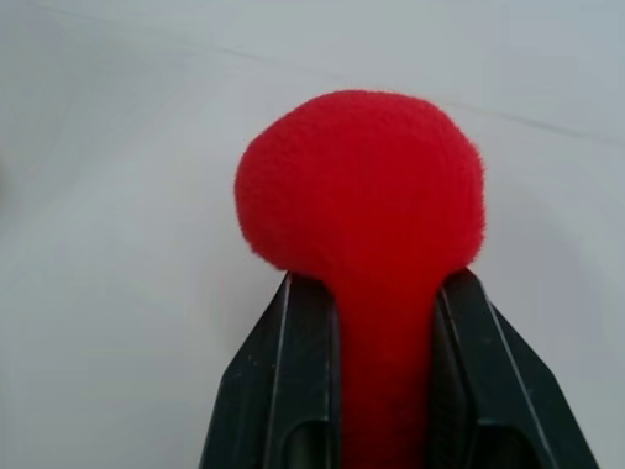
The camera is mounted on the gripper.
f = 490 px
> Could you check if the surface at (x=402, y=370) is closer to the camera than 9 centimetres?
yes
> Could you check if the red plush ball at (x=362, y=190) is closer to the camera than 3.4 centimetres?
no
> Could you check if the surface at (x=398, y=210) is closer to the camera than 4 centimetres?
no
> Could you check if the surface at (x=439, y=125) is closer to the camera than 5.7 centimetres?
no
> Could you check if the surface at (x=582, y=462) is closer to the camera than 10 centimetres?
yes
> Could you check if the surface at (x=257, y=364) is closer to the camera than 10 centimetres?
yes
